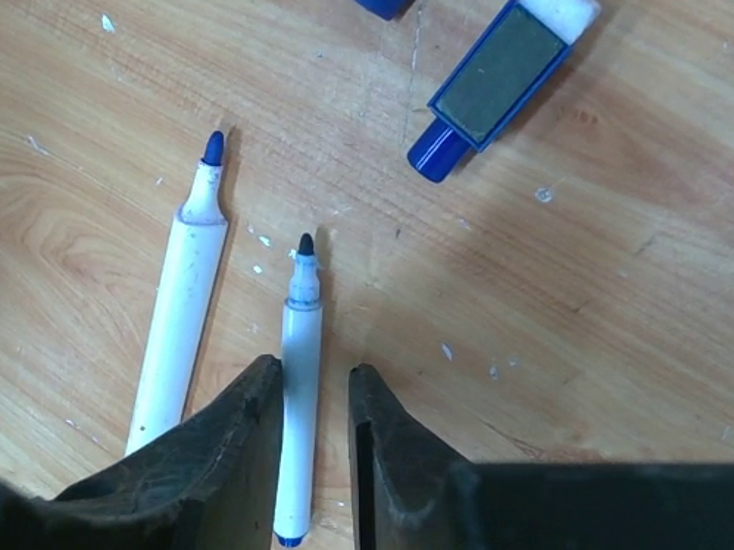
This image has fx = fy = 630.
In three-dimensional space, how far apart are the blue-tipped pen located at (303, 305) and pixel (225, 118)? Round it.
5 centimeters
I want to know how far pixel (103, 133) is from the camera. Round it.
15 centimeters
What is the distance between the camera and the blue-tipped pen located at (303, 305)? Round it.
14 centimeters
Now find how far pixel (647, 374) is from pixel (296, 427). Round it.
8 centimeters
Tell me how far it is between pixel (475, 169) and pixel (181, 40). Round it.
7 centimeters
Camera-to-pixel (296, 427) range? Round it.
15 centimeters
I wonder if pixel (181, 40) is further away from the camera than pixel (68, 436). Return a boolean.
false
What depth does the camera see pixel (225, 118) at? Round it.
14 centimeters
